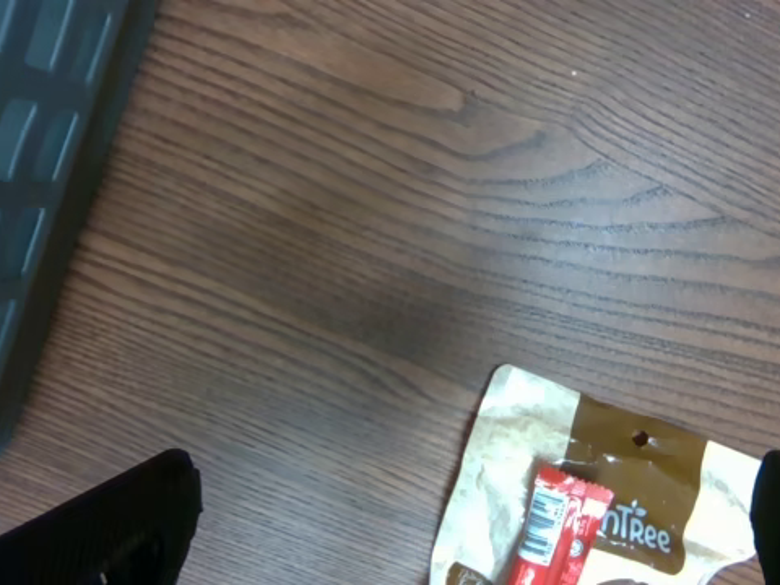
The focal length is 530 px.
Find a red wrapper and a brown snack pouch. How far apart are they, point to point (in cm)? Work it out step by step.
Red wrapper: at (569, 501), depth ≈ 22.8 cm
Brown snack pouch: at (673, 535), depth ≈ 24.7 cm
Gap in the image plane ≈ 5.8 cm
Depth gap = 24.7 - 22.8 = 1.9 cm
Total distance = sqrt(gap in the image plane^2 + depth gap^2) = sqrt(5.8^2 + 1.9^2) = 6.1 cm
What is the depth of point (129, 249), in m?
0.236
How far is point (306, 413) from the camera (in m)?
0.251
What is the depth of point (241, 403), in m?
0.249
